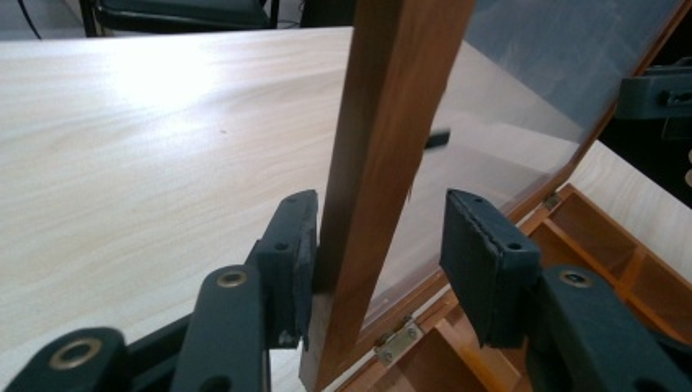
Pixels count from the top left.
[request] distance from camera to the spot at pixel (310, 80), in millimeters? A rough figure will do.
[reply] 350 millimeters.
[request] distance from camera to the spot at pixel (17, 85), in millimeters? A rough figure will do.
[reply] 230 millimeters.
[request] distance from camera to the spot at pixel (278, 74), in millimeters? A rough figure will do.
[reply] 338 millimeters.
